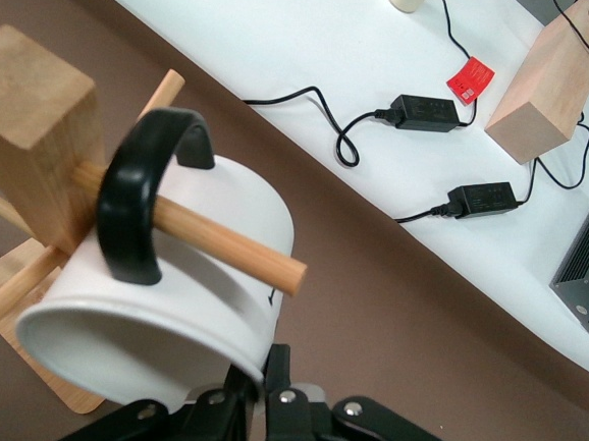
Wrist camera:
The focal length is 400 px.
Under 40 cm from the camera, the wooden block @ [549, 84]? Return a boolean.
False
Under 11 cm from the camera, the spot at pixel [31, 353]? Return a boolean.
False
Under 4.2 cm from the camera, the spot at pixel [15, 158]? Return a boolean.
False
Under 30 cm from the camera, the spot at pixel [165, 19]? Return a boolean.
False
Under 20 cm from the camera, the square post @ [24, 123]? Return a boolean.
True
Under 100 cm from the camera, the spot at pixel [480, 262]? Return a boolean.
True
